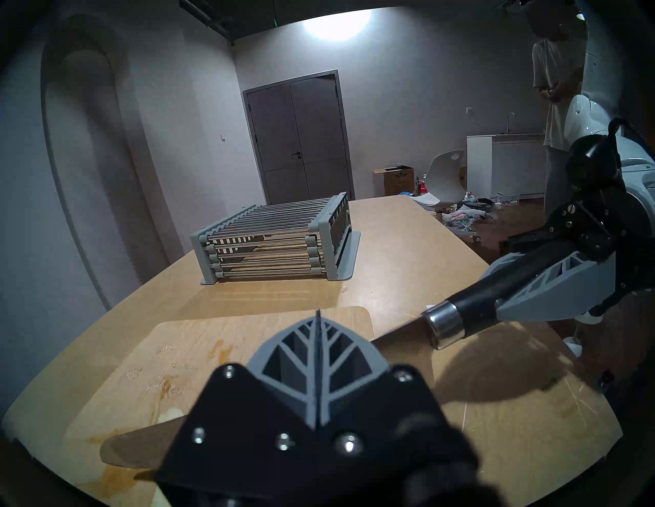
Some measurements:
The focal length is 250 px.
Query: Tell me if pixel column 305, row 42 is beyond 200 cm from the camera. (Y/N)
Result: Y
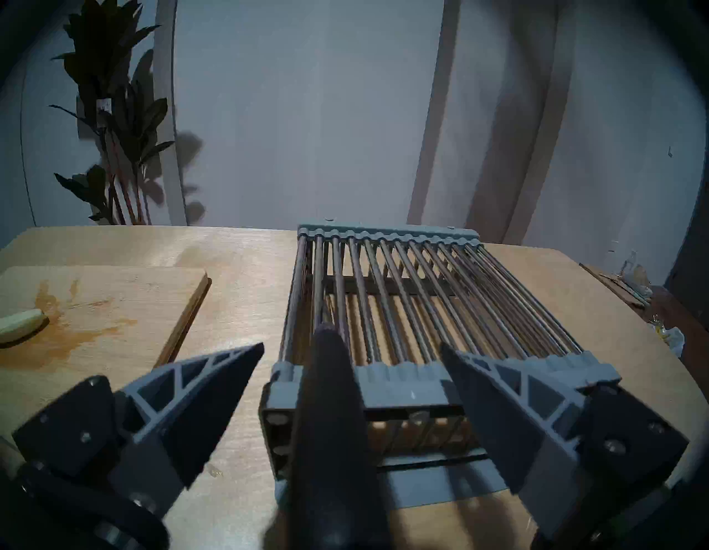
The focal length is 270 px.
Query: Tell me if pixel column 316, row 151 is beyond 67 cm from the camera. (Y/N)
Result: Y
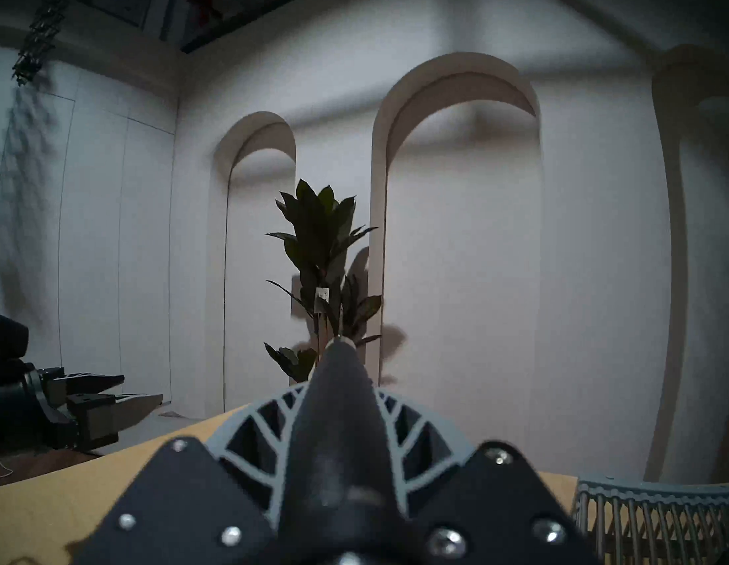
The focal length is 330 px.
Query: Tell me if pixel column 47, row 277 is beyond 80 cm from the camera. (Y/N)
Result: Y
